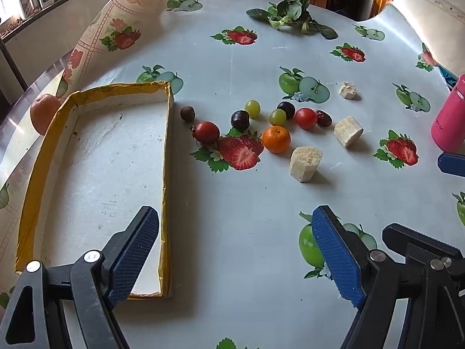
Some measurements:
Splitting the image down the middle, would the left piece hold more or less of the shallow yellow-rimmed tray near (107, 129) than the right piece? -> More.
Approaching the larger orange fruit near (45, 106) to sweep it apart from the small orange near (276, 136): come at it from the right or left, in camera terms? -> Right.
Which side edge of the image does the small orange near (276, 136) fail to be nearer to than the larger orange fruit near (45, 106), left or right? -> Left.
